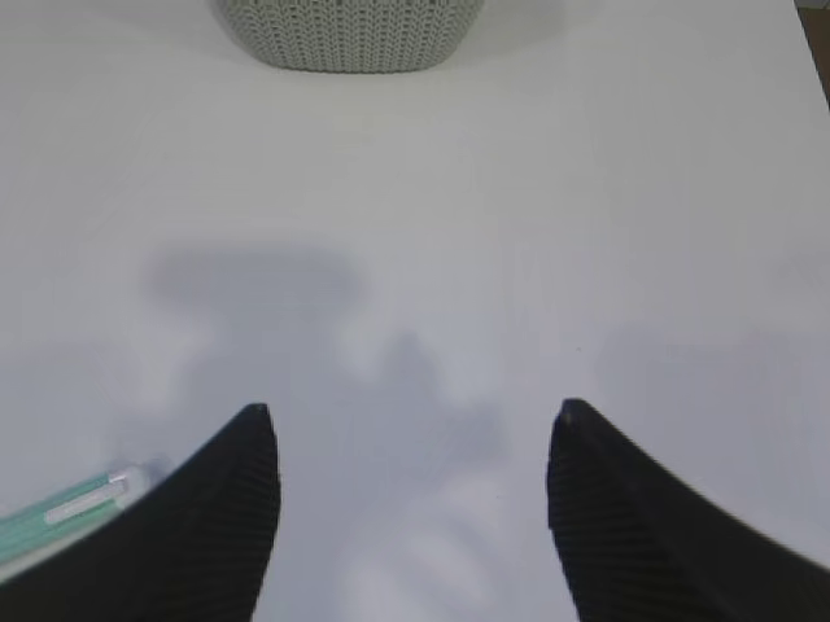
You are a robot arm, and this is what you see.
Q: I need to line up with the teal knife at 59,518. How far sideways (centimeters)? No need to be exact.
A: Probably 13 cm left.
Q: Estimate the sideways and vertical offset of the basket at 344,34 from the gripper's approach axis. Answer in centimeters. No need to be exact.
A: Go 3 cm left and 6 cm up.
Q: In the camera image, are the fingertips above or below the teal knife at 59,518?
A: In the camera image, the fingertips are above the teal knife at 59,518.
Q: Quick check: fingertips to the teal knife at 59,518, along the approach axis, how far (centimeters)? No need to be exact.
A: Estimated 9 cm.
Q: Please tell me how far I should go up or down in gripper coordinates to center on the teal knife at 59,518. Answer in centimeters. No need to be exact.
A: You'd move 11 cm down.
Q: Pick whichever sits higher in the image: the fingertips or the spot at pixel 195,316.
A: In the image, the spot at pixel 195,316 appears higher than the fingertips.
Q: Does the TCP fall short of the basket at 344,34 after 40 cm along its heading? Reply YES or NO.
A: NO
